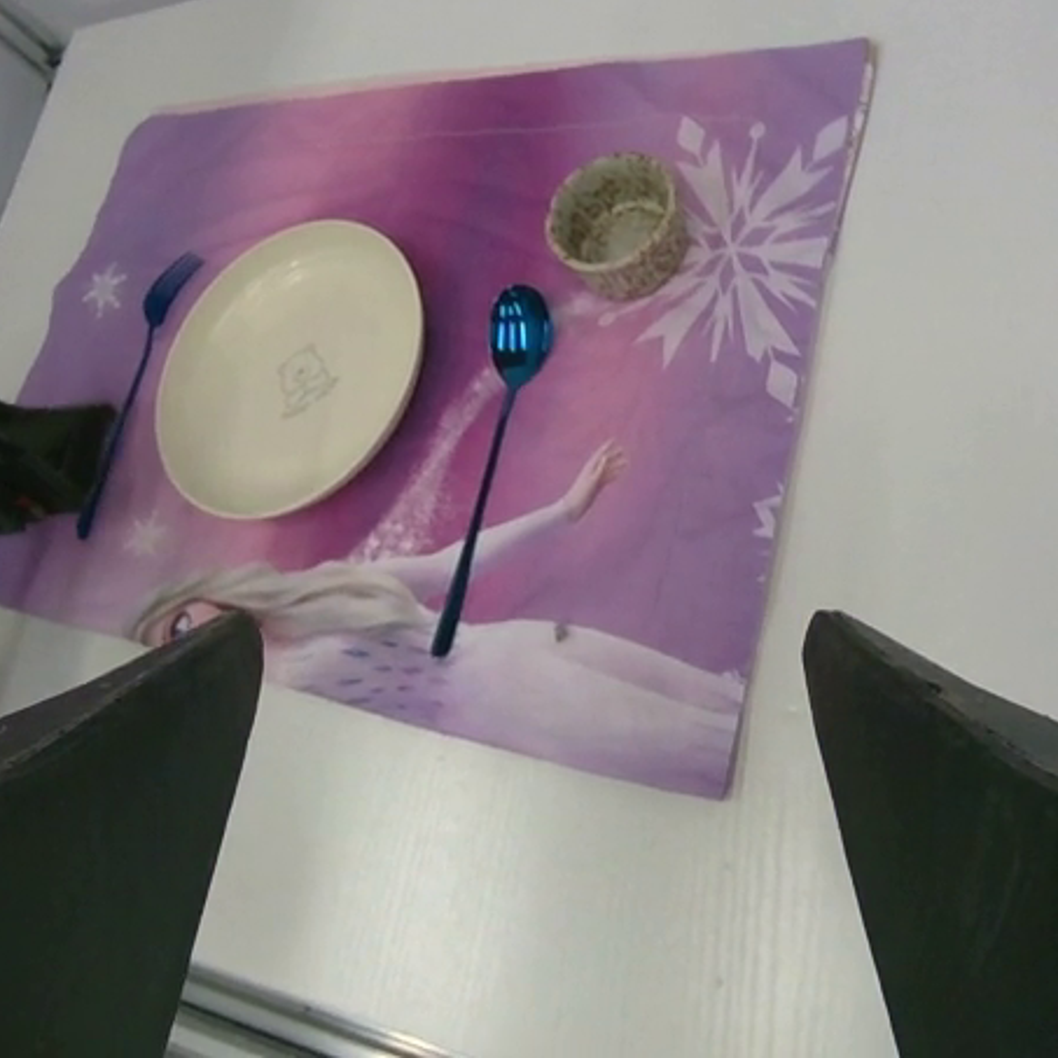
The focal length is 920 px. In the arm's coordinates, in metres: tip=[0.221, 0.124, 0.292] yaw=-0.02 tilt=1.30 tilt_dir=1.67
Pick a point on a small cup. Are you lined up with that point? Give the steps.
Small cup: at (617, 234)
Going straight down, the gripper lands at: (797, 791)
Error right in the image ≈ -0.067 m
Error up in the image ≈ 0.301 m
Image right, in the arm's axes = (cos(yaw), sin(yaw)) = (cos(-0.02), sin(-0.02)) = (1.000, -0.020)
Image up, in the arm's axes = (-sin(yaw), cos(yaw)) = (0.020, 1.000)
Move = error right × image right + error up × image up = -0.067 × (1.000, -0.020) + 0.301 × (0.020, 1.000) = (-0.061, 0.302) m
New position = tip + move = (0.221, 0.124) + (-0.061, 0.302) = (0.160, 0.426) m
Length of the move = √((-0.061)² + 0.302²) = 0.308 m
Lined up (within 0.02 m)? 0.308 ≥ 0.02, so no
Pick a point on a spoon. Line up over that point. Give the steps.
Spoon: at (519, 316)
Going straight down, the gripper lands at: (797, 791)
Error right in the image ≈ -0.119 m
Error up in the image ≈ 0.250 m
Image right, in the arm's axes = (cos(yaw), sin(yaw)) = (cos(-0.02), sin(-0.02)) = (1.000, -0.020)
Image up, in the arm's axes = (-sin(yaw), cos(yaw)) = (0.020, 1.000)
Move = error right × image right + error up × image up = -0.119 × (1.000, -0.020) + 0.250 × (0.020, 1.000) = (-0.114, 0.252) m
New position = tip + move = (0.221, 0.124) + (-0.114, 0.252) = (0.107, 0.376) m
Length of the move = √((-0.114)² + 0.252²) = 0.277 m
Lined up before the move (within 0.02 m)? 0.277 ≥ 0.02, so no
